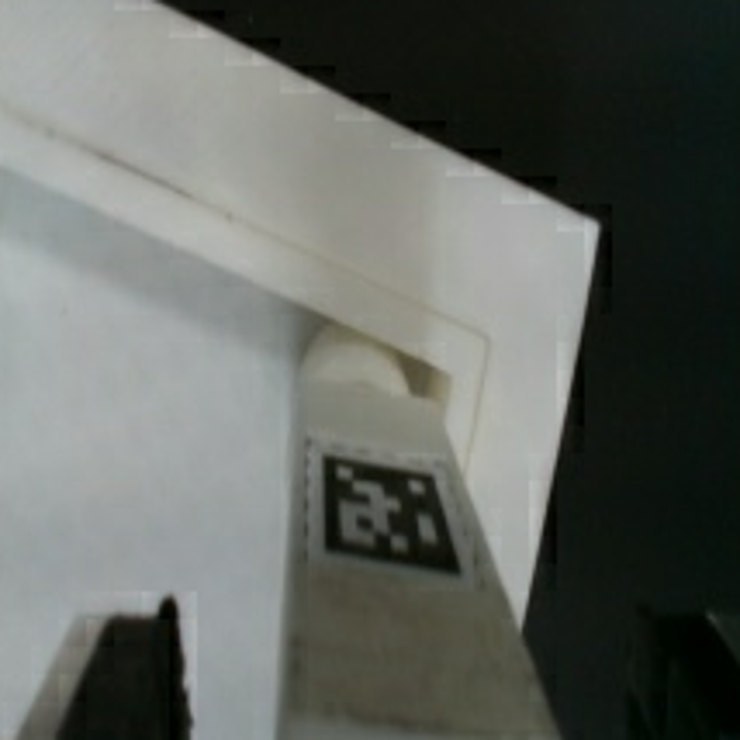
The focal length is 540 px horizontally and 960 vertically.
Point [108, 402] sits 14.9 centimeters from the camera.
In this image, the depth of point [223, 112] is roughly 11.6 centimeters.
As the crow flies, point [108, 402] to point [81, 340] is 1.2 centimeters.
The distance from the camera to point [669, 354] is 15.9 centimeters.
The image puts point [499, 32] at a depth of 14.5 centimeters.
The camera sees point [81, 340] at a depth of 14.6 centimeters.
